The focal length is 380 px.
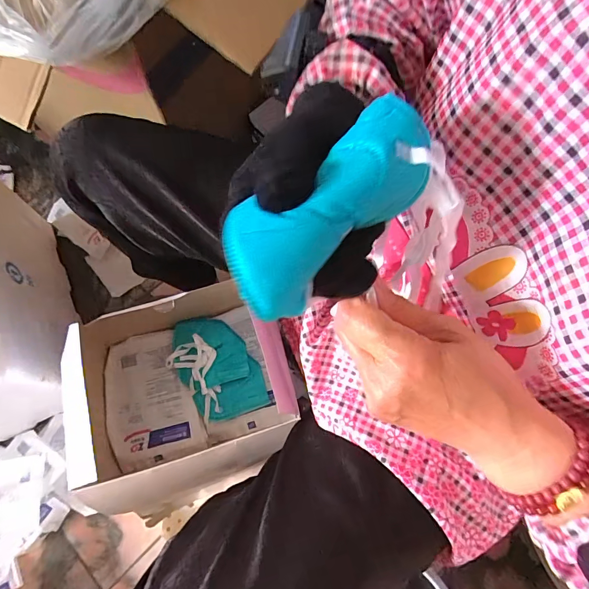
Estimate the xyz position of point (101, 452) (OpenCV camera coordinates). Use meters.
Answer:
(-0.266, 0.218, 0.518)

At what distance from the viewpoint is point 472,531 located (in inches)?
13.57

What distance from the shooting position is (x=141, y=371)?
56.9 cm

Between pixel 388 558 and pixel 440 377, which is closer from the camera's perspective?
pixel 440 377

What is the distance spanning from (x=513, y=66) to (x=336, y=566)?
0.361 meters

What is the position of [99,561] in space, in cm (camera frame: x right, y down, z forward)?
(-34.9, 47.8, 67.5)

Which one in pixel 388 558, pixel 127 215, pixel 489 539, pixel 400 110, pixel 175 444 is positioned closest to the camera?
pixel 400 110

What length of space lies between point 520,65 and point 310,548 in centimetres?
35.1

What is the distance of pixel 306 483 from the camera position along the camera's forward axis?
0.337m

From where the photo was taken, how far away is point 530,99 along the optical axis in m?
0.201

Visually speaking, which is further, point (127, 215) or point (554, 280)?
point (127, 215)

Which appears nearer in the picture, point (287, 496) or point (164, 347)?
point (287, 496)

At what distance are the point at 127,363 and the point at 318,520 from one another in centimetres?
38.9

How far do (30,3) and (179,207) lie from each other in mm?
255

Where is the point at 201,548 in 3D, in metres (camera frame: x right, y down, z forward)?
(-0.076, 0.206, 0.305)

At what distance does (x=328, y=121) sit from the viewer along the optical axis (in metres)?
0.232

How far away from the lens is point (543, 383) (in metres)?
0.243

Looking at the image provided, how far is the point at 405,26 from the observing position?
0.971ft

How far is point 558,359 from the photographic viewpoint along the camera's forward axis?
223 millimetres

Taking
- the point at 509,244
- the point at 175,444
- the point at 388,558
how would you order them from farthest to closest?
the point at 175,444, the point at 388,558, the point at 509,244

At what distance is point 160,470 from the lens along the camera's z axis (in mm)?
416

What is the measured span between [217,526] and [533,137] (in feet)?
1.194

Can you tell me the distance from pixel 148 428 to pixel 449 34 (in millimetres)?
555
